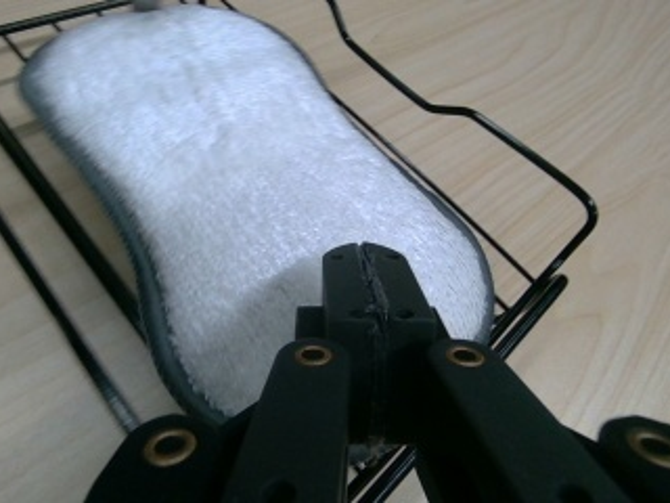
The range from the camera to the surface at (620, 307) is 8.1 inches.
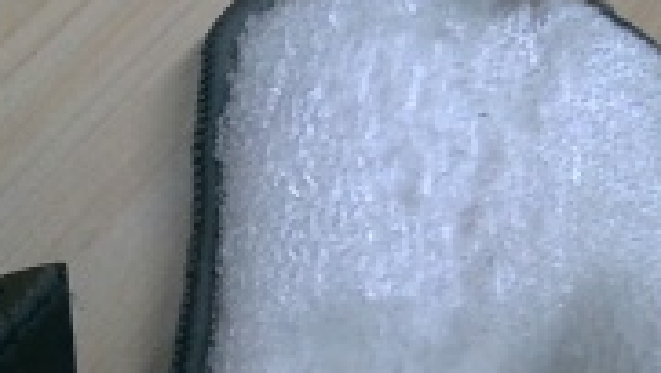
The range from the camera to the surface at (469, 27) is 5.7 inches.
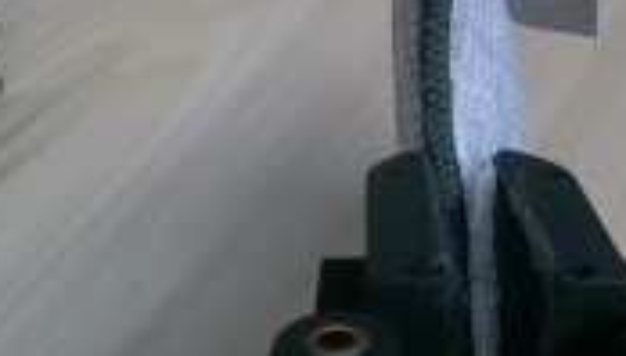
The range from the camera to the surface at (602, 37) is 10.8 inches.
